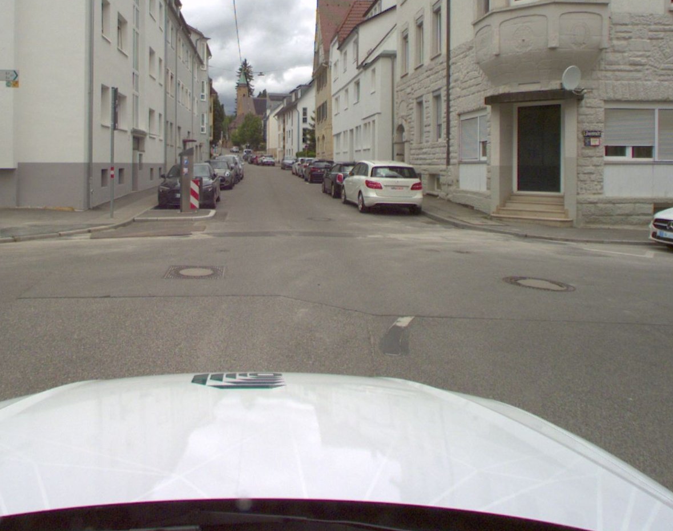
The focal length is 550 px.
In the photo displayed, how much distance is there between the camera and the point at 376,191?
16.3 meters

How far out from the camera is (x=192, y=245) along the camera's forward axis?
9393 millimetres

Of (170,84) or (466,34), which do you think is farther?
(170,84)

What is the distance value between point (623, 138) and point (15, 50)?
16213 millimetres

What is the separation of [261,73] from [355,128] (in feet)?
24.4

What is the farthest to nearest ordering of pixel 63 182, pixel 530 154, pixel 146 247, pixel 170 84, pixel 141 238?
pixel 170 84 → pixel 530 154 → pixel 63 182 → pixel 141 238 → pixel 146 247

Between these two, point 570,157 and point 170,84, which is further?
point 170,84

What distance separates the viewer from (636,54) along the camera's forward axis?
1486cm

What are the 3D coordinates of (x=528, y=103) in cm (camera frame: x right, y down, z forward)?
(505, -435, 1564)

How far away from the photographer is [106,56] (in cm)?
1590

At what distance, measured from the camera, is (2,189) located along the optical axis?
1397 centimetres

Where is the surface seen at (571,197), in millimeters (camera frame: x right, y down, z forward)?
(5603, -1764, 14940)

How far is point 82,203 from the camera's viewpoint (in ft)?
47.6

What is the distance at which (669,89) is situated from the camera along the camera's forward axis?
1523 cm

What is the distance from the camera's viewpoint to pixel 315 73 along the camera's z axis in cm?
5627

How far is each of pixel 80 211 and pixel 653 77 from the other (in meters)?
15.1

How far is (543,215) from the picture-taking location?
50.3ft

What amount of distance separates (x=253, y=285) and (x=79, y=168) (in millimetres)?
10343

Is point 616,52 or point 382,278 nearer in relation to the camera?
point 382,278

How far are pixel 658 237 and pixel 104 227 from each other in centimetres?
1147

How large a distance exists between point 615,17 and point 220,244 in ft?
38.6

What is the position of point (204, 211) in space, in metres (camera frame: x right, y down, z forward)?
(-3.56, -1.37, 14.45)

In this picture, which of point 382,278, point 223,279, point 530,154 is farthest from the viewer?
point 530,154
